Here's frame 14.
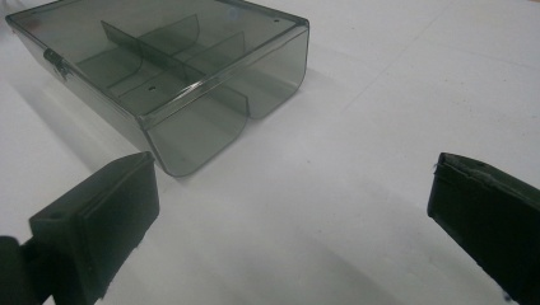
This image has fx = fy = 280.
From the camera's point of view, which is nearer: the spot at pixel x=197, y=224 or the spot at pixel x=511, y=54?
spot at pixel x=197, y=224
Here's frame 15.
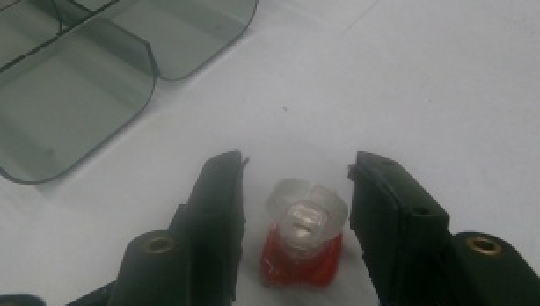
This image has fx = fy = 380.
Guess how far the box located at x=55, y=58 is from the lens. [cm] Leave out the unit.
16.4
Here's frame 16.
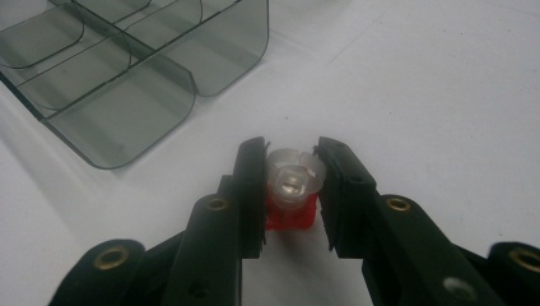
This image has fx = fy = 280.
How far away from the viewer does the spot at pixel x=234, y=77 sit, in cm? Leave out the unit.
16.7
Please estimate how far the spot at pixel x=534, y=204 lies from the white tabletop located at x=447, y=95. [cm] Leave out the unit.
6.7
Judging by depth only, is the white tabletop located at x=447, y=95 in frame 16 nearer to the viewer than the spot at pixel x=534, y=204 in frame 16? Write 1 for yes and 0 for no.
0
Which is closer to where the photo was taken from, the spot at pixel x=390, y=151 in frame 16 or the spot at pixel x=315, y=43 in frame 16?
spot at pixel x=390, y=151 in frame 16
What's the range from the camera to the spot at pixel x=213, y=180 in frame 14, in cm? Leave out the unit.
15.1
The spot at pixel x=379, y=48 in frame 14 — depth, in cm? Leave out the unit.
24.3
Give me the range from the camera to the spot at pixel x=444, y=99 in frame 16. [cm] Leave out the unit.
15.5
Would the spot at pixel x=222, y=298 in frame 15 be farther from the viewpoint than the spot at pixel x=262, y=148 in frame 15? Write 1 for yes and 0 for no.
0
